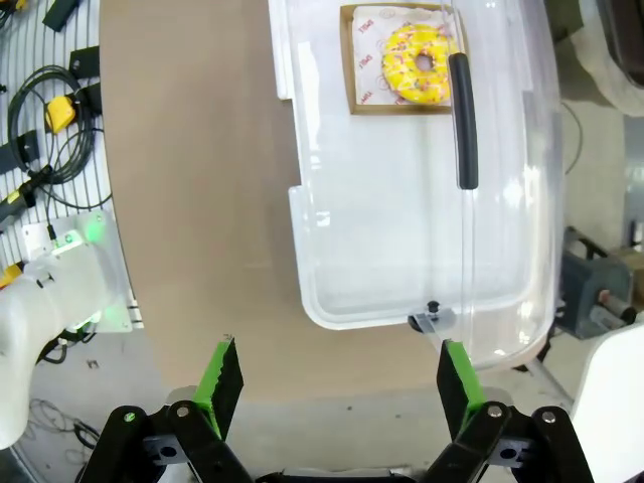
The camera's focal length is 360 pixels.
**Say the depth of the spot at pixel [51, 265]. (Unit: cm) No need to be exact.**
~49 centimeters

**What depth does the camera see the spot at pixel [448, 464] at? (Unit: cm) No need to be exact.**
~7 centimeters

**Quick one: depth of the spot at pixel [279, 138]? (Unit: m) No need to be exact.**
~0.42 meters

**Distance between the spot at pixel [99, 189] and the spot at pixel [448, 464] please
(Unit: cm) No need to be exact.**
~70 centimeters

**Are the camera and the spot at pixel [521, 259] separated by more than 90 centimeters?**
nope

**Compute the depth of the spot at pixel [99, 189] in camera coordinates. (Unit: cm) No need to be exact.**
~58 centimeters

